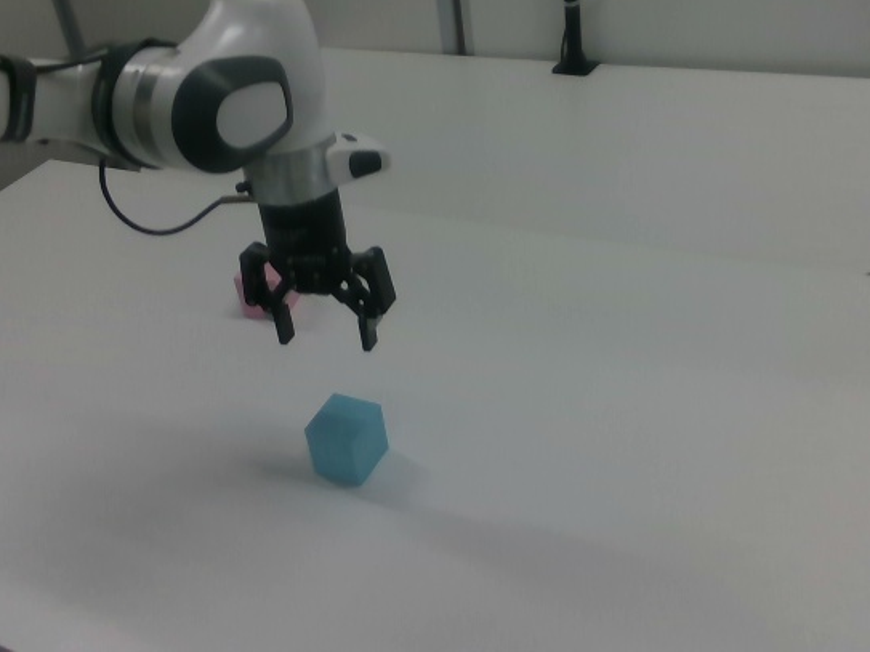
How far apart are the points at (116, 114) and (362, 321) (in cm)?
29.5
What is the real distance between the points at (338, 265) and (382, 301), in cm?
5.3
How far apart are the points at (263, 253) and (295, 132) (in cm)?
15.5
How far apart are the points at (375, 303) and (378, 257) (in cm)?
4.3
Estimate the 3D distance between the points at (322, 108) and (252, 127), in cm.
10.2
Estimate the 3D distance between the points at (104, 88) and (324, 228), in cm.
22.0
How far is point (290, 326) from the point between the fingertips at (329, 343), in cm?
4.6
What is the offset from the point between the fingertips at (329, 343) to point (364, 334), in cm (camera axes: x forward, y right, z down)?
-3.5, 3.7, -1.2
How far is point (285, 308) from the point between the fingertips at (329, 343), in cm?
5.6
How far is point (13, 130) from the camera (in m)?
0.731
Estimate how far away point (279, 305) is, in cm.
94.8
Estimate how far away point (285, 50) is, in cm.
79.3
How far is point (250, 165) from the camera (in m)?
0.841
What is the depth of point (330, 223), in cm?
87.9
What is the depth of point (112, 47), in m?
0.813
